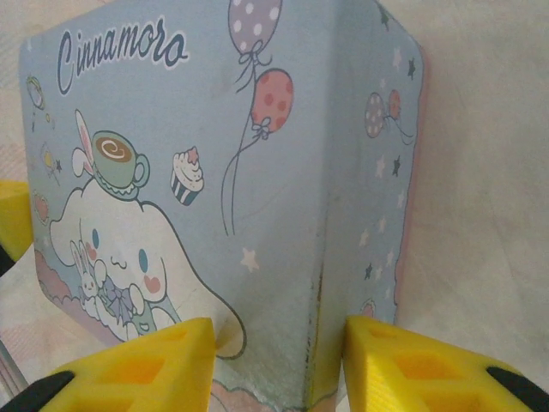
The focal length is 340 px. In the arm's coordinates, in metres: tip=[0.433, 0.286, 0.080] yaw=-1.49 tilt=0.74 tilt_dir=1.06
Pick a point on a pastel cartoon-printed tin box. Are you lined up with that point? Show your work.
Pastel cartoon-printed tin box: pixel (221, 148)
Spot straight below the gripper: (275, 334)
Offset right in the image ≈ -0.004 m
Offset up in the image ≈ 0.049 m
Image right, in the arm's axes = (cos(yaw), sin(yaw)) = (cos(-1.49), sin(-1.49)) = (0.081, -0.997)
Image up, in the arm's axes = (-sin(yaw), cos(yaw)) = (0.997, 0.081)
Move = offset right · image right + offset up · image up = -0.004 · (0.081, -0.997) + 0.049 · (0.997, 0.081) = (0.049, 0.008) m
Target = tip + move = (0.433, 0.286) + (0.049, 0.008) = (0.482, 0.294) m
Length of the move = √(0.049² + 0.008²) = 0.050 m
Lined up (within 0.02 m)? 0.050 ≥ 0.02, so no
